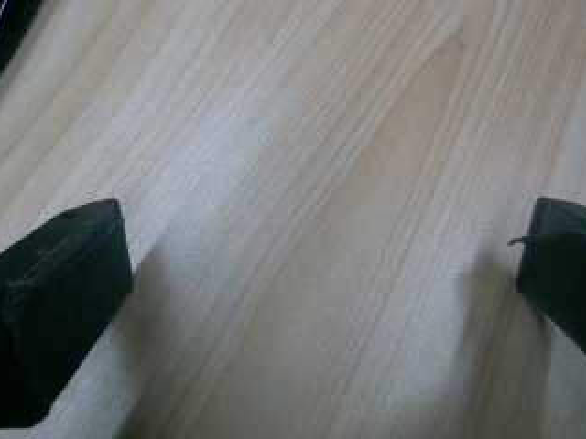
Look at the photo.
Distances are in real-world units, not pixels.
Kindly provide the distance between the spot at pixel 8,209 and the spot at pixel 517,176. approx. 5.4 inches
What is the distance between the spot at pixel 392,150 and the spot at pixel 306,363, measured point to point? approx. 2.4 inches
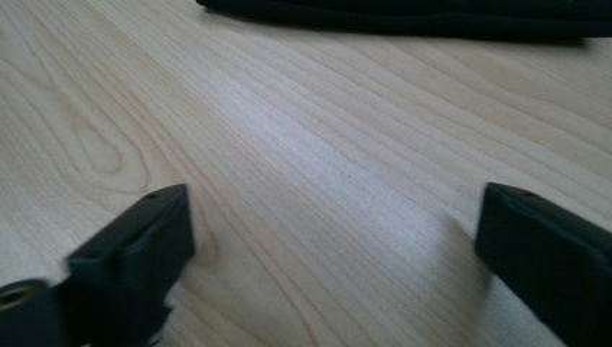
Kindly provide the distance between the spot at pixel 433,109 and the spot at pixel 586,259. approx. 3.1 inches
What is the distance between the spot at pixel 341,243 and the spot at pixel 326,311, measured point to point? approx. 0.8 inches
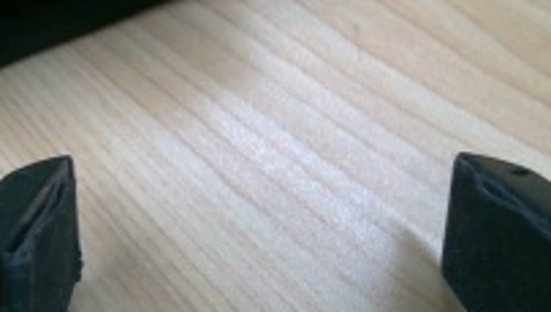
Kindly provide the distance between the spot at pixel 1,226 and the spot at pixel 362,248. approx. 2.7 inches
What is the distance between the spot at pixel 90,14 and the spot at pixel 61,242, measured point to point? approx. 2.7 inches
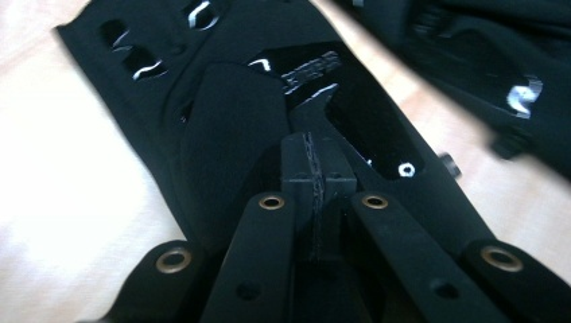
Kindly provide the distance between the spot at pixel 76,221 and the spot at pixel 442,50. approx. 6.7 inches
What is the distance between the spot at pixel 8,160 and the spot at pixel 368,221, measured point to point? approx. 5.2 inches
